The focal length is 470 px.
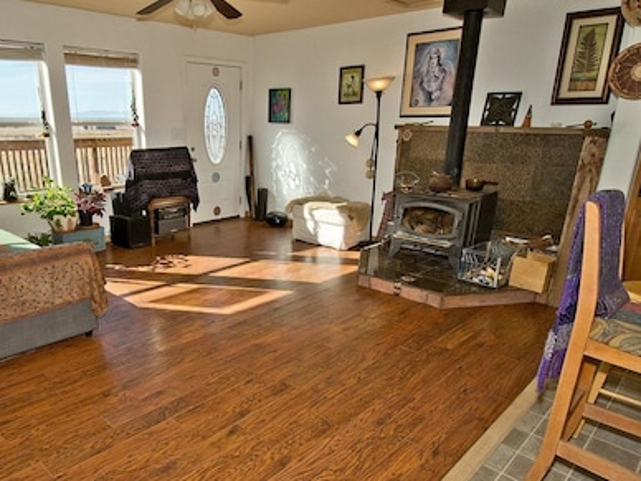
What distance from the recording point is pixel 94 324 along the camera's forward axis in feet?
9.38

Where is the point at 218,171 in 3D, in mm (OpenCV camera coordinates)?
(-1477, -973, 6533)

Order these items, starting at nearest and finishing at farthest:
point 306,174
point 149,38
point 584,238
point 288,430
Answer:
point 584,238, point 288,430, point 149,38, point 306,174

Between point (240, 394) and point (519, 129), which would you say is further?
point (519, 129)

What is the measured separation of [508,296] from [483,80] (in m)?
2.20

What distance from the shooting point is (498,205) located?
4.71 meters

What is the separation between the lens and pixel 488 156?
4710 mm

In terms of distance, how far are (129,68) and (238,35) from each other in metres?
1.68

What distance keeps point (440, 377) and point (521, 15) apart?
3573 millimetres

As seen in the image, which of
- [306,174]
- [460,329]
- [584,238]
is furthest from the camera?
[306,174]

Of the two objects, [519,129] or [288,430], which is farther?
[519,129]

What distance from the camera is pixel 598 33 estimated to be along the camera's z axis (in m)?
4.43

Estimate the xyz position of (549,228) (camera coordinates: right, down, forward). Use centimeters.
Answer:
(193, -8, 450)

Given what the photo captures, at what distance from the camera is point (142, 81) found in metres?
5.40

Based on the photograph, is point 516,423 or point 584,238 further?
point 516,423

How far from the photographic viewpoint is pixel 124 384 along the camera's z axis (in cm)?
238

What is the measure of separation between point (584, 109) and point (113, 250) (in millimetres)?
4689

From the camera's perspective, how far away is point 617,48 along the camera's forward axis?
4.34m

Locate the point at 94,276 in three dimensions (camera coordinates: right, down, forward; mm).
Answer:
(-1458, 233, 2787)

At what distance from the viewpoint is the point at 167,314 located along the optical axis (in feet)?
10.9

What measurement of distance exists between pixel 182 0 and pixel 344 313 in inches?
94.8

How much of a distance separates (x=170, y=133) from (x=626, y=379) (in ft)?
16.9

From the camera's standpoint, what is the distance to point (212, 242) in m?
5.46
